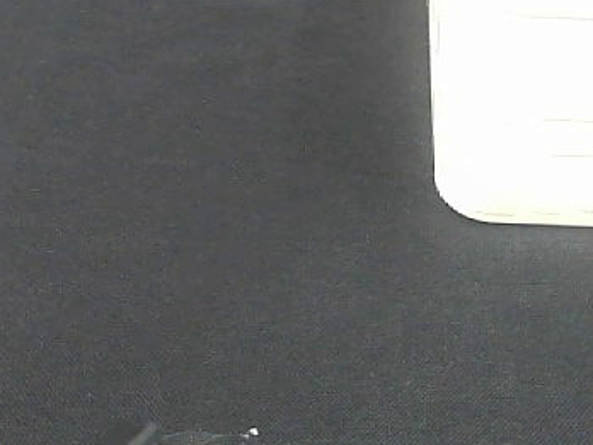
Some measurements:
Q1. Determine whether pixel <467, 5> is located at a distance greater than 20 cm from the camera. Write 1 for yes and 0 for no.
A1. 1

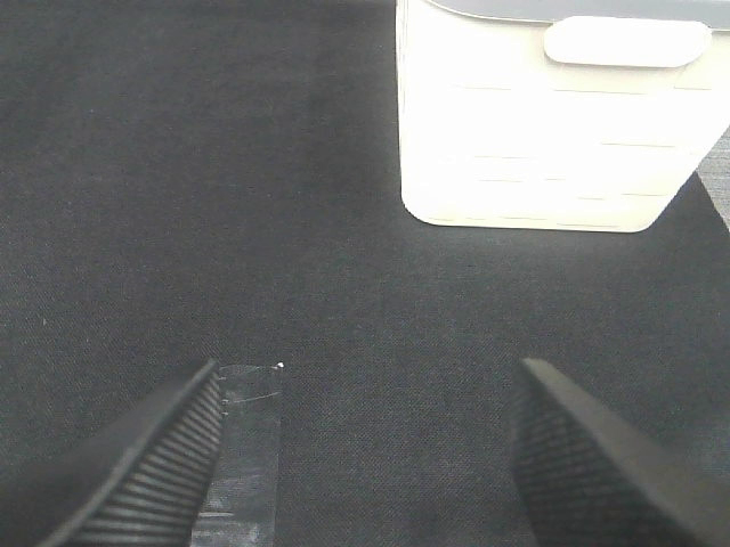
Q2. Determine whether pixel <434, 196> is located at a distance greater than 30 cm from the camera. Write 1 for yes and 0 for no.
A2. 1

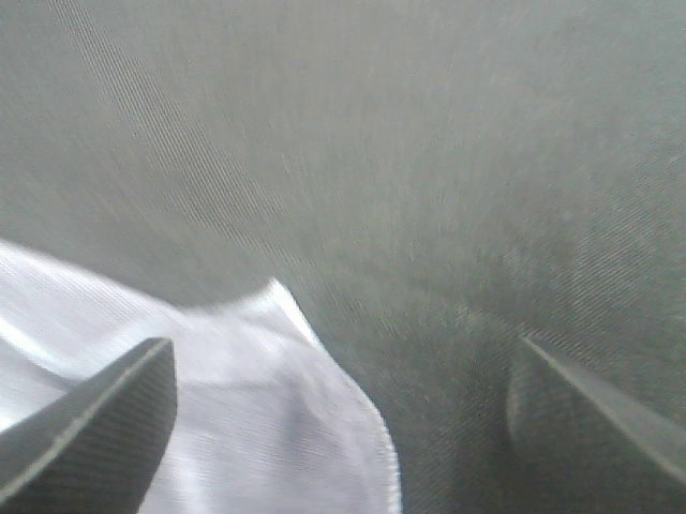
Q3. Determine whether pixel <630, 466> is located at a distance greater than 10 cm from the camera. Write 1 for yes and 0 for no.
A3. 0

